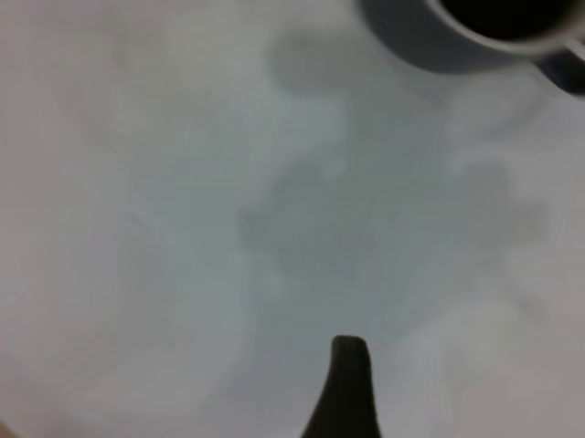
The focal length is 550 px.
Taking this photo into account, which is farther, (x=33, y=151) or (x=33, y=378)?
(x=33, y=378)

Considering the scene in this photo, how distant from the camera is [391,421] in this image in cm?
31.9

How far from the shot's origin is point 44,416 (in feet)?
0.996

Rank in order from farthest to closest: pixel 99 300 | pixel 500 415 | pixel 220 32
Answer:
pixel 500 415 > pixel 99 300 > pixel 220 32

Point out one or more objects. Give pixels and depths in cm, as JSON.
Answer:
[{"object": "cup", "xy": [430, 41], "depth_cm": 26.9}]

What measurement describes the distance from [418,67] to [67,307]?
21.5 centimetres

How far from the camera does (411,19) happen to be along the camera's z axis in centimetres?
26.6

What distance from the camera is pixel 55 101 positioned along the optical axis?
0.868ft

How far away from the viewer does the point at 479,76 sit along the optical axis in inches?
10.89

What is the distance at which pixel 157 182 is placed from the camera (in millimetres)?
277

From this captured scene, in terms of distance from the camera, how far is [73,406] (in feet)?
0.993

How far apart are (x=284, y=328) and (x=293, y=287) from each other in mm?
23

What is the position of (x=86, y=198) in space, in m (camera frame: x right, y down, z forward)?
(-0.099, -0.013, 0.276)

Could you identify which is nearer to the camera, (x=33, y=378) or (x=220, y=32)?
(x=220, y=32)

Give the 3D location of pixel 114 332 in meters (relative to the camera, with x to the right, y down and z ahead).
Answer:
(-0.091, 0.057, 0.294)

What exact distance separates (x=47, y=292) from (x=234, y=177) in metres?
0.112

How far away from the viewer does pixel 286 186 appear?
0.282 m

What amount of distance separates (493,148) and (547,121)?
3.0cm
